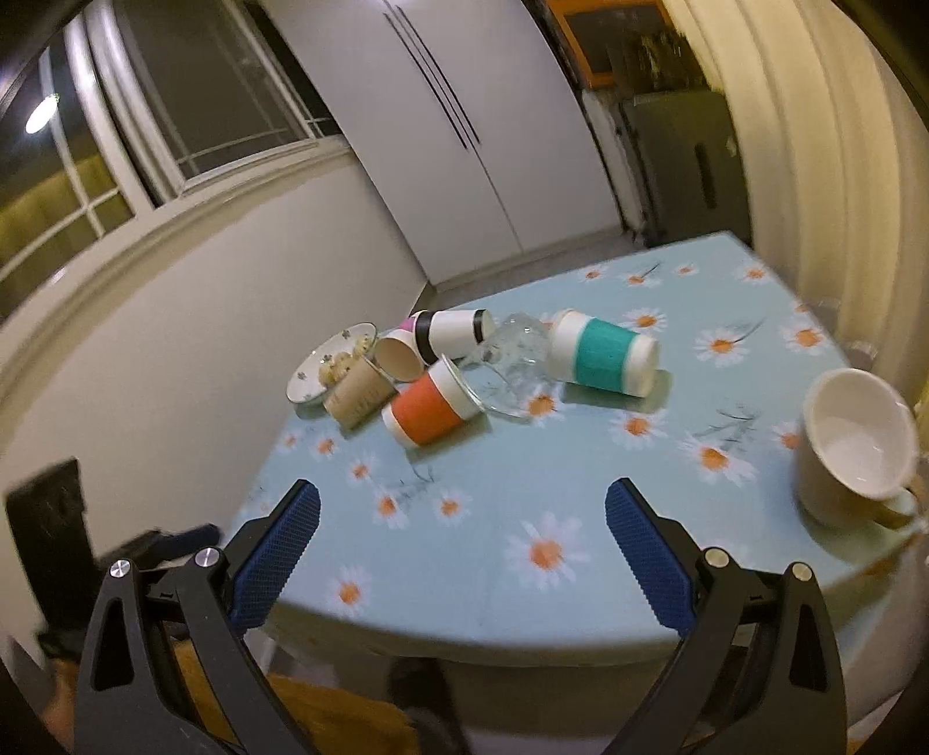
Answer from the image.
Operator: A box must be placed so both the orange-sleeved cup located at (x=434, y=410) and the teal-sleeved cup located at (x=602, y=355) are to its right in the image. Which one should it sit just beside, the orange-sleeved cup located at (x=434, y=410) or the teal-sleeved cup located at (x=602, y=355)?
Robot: the orange-sleeved cup
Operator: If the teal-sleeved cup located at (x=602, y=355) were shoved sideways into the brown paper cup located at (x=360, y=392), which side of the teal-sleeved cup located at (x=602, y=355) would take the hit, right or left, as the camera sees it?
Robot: left
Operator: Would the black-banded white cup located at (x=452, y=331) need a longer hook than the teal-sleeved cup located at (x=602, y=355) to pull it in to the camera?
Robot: yes
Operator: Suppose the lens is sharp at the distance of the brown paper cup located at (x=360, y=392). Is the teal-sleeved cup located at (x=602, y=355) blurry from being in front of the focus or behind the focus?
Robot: in front of the focus
